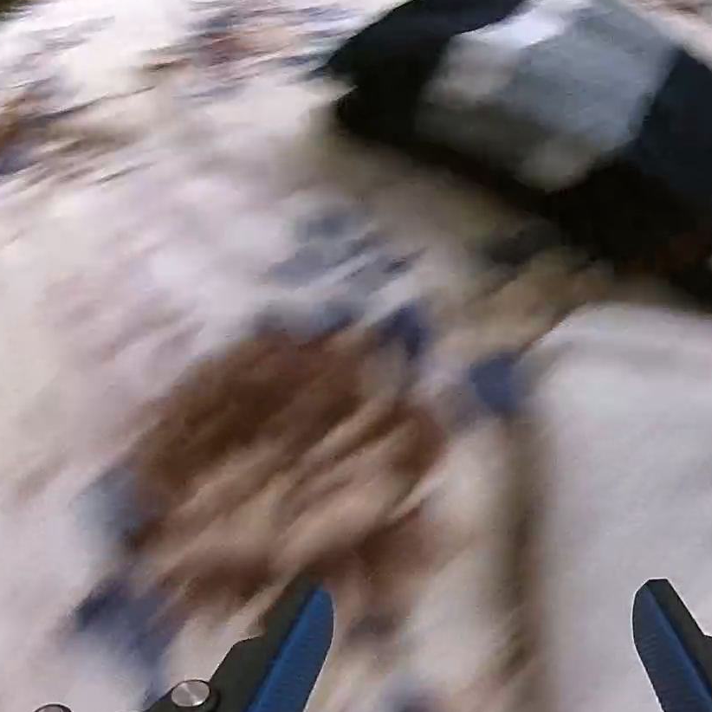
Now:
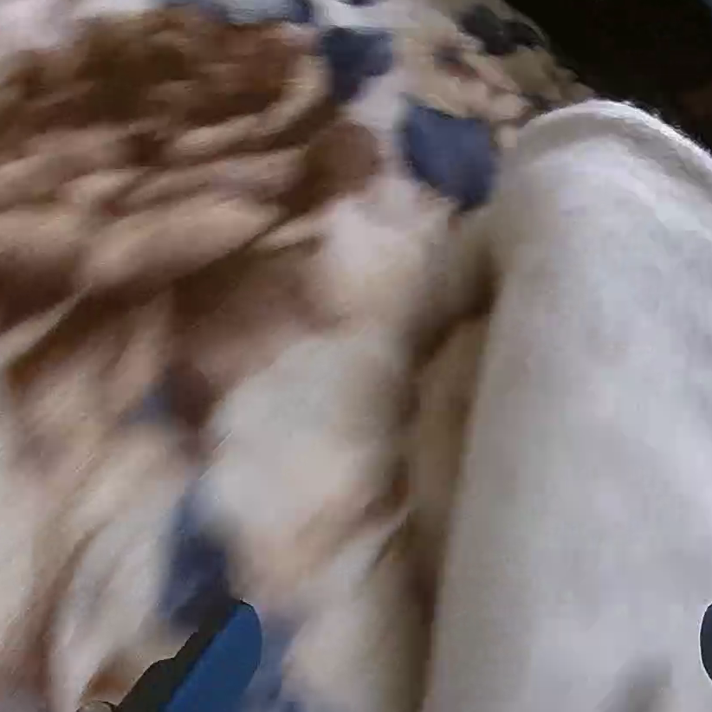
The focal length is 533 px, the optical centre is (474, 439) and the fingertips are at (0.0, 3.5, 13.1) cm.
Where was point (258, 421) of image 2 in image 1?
[430, 623]
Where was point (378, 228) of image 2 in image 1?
[479, 463]
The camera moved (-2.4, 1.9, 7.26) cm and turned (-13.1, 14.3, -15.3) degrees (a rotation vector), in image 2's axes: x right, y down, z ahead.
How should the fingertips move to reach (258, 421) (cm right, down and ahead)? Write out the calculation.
Match in image 1: (430, 623)
Lens distortion: too large to triangulate
Estimated depth ≈ 14.1 cm
Right of the camera ≈ -6.1 cm
Down from the camera ≈ -0.5 cm
Offset = (right, down, depth) - fingertips = (-6.1, -0.5, 14.1) - (0.0, 3.5, 13.1) = (-6.1, -4.0, 1.0) cm
Between the fingers? no
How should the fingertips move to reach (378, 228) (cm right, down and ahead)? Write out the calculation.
Match in image 1: (479, 463)
Lens distortion: too large to triangulate
Estimated depth ≈ 16.5 cm
Right of the camera ≈ -3.2 cm
Down from the camera ≈ -7.0 cm
Offset = (right, down, depth) - fingertips = (-3.2, -7.0, 16.5) - (0.0, 3.5, 13.1) = (-3.2, -10.5, 3.4) cm
Between the fingers? no
